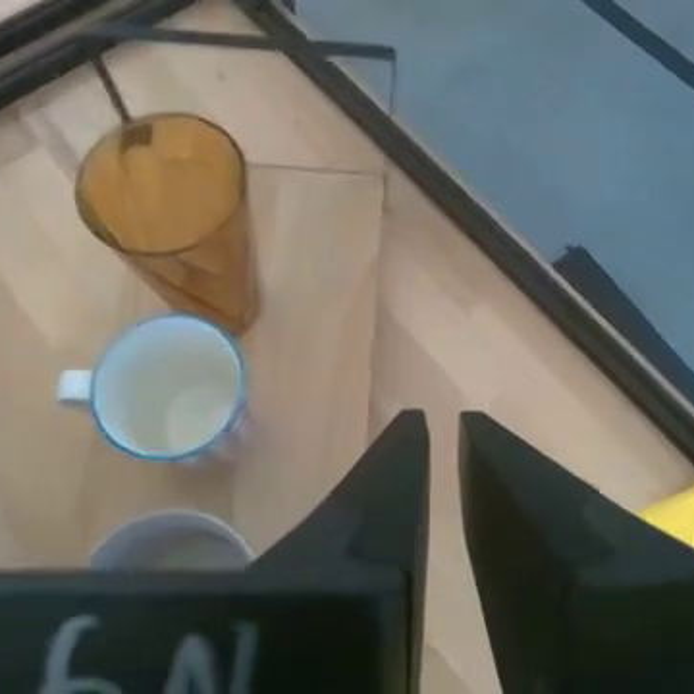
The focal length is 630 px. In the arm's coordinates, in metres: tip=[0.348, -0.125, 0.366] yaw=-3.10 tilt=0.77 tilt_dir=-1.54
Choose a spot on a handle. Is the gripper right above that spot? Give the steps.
Handle: pixel (78, 378)
Where the gripper would land: (398, 583)
Offset right in the image ≈ -0.182 m
Offset up in the image ≈ 0.099 m
Image right, in the arm's axes = (cos(yaw), sin(yaw)) = (cos(-3.10), sin(-3.10)) = (-0.999, -0.042)
Image up, in the arm's axes = (-sin(yaw), cos(yaw)) = (0.042, -0.999)
Move = offset right * image right + offset up * image up = -0.182 * (-0.999, -0.042) + 0.099 * (0.042, -0.999) = (0.186, -0.091) m
New position = tip + move = (0.348, -0.125) + (0.186, -0.091) = (0.534, -0.216) m
Distance to move = sqrt(0.186^2 + (-0.091)^2) = 0.207 m
Lined up (within 0.02 m)? 0.207 >= 0.02, so no
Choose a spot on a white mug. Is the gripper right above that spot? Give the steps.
White mug: pixel (162, 392)
Where the gripper would land: (398, 583)
Offset right in the image ≈ -0.135 m
Offset up in the image ≈ 0.093 m
Image right, in the arm's axes = (cos(yaw), sin(yaw)) = (cos(-3.10), sin(-3.10)) = (-0.999, -0.042)
Image up, in the arm's axes = (-sin(yaw), cos(yaw)) = (0.042, -0.999)
Move = offset right * image right + offset up * image up = -0.135 * (-0.999, -0.042) + 0.093 * (0.042, -0.999) = (0.139, -0.087) m
New position = tip + move = (0.348, -0.125) + (0.139, -0.087) = (0.487, -0.212) m
Distance to move = sqrt(0.139^2 + (-0.087)^2) = 0.164 m
Lined up (within 0.02 m)? 0.164 >= 0.02, so no
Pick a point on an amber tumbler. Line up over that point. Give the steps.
Amber tumbler: pixel (162, 170)
Where the gripper would land: (398, 583)
Offset right in the image ≈ -0.138 m
Offset up in the image ≈ 0.214 m
Image right, in the arm's axes = (cos(yaw), sin(yaw)) = (cos(-3.10), sin(-3.10)) = (-0.999, -0.042)
Image up, in the arm's axes = (-sin(yaw), cos(yaw)) = (0.042, -0.999)
Move = offset right * image right + offset up * image up = -0.138 * (-0.999, -0.042) + 0.214 * (0.042, -0.999) = (0.147, -0.208) m
New position = tip + move = (0.348, -0.125) + (0.147, -0.208) = (0.495, -0.333) m
Distance to move = sqrt(0.147^2 + (-0.208)^2) = 0.255 m
Lined up before moving (within 0.02 m)? 0.255 >= 0.02, so no
